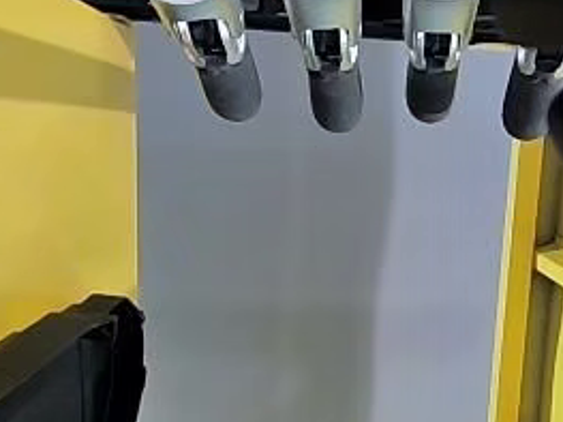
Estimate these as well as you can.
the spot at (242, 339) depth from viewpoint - 90.1 centimetres
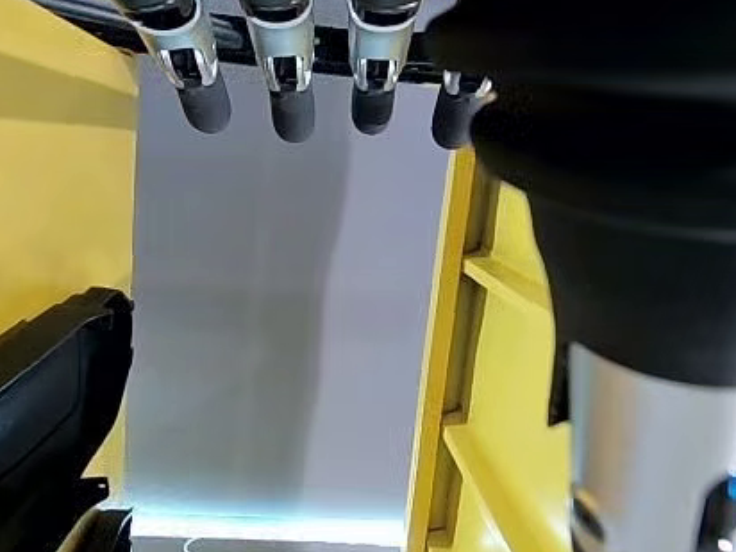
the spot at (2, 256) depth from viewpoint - 29.0 centimetres
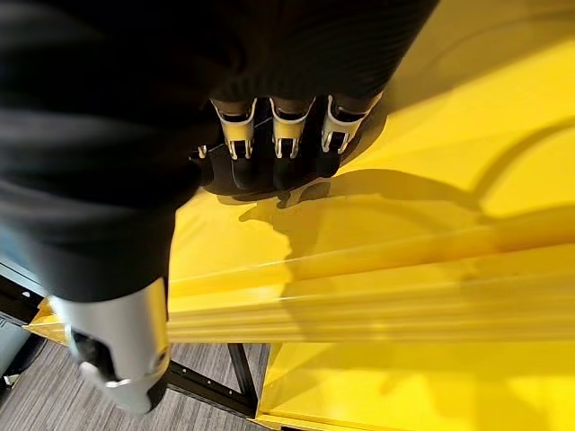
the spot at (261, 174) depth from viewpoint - 17.0 centimetres
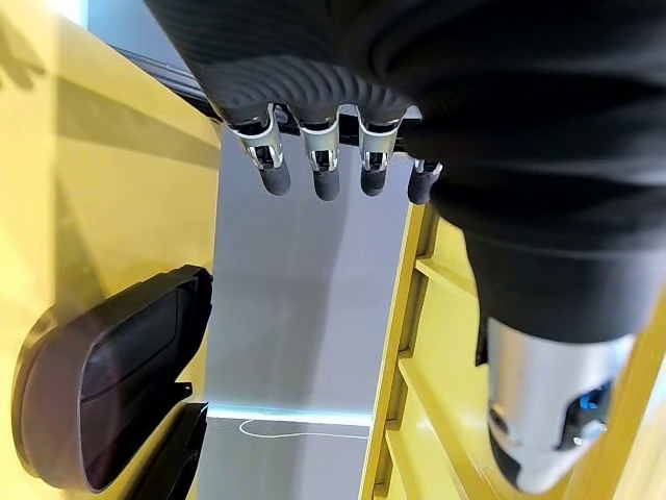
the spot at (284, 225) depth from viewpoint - 83.9 centimetres
